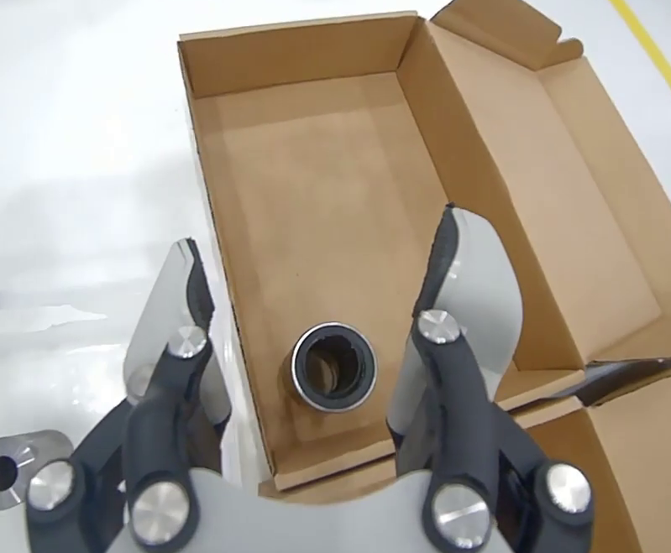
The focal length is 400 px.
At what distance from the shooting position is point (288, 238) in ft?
1.07

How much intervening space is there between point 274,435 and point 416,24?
0.35 metres

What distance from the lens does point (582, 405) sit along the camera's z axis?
257mm

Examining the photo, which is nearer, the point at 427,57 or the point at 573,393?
the point at 573,393

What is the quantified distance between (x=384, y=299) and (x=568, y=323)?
131 millimetres

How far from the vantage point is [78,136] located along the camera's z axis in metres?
0.32

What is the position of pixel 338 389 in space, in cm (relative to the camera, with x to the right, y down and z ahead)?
(0.2, 7.2, 26.4)

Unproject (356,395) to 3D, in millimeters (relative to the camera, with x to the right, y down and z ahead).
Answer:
(12, 68, 236)

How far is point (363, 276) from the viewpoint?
326mm

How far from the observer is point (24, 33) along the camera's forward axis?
0.34 meters

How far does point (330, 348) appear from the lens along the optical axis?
10.41 inches

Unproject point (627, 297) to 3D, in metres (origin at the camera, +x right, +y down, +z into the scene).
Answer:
(0.263, 0.020, 0.356)

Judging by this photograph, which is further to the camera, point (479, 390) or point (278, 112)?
point (278, 112)

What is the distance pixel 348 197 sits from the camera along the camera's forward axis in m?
0.34

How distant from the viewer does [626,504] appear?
0.810 feet

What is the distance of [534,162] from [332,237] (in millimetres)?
188

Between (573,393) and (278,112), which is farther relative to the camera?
(278,112)

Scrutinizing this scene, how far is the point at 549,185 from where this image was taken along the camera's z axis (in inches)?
13.21

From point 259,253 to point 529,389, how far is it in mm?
212

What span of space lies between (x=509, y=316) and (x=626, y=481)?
0.787ft

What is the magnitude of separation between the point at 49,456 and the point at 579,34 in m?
1.79

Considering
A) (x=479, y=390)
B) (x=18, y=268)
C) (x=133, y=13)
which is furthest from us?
(x=133, y=13)

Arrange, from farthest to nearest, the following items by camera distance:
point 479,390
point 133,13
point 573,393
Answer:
point 133,13 > point 573,393 > point 479,390
